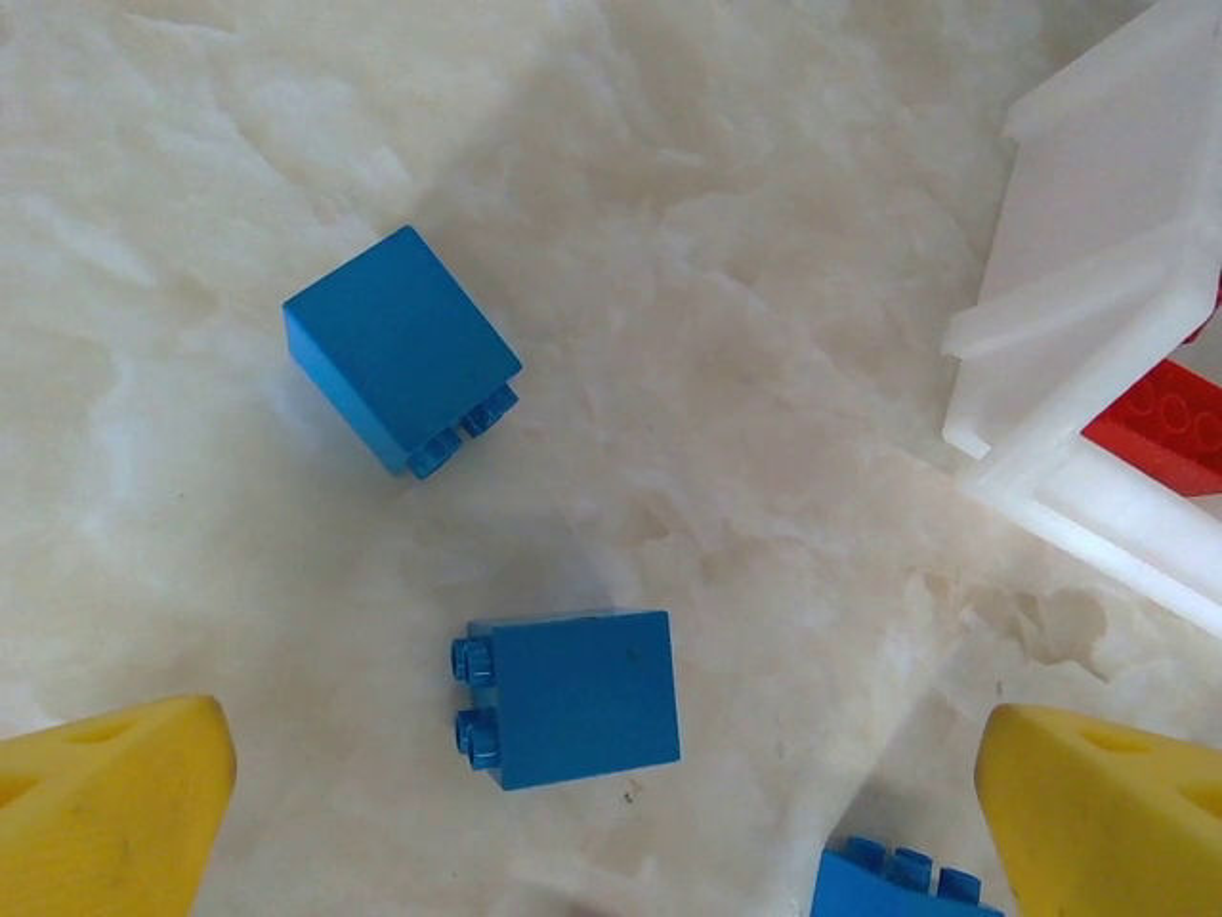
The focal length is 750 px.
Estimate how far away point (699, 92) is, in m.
0.23
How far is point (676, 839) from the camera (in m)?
0.19
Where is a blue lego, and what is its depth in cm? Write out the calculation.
Location: (388, 335)
Edges: (337, 405), (470, 299)
Apparent size = √((470 − 337)² + (405 − 299)²) = 170 px
True size ≈ 3.6 cm
Distance = focal length × true size ÷ apparent size = 750 × 3.6 ÷ 170 = 15.9 cm
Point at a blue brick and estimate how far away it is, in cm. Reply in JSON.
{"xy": [863, 879], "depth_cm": 18.4}
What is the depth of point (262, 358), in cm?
17.3
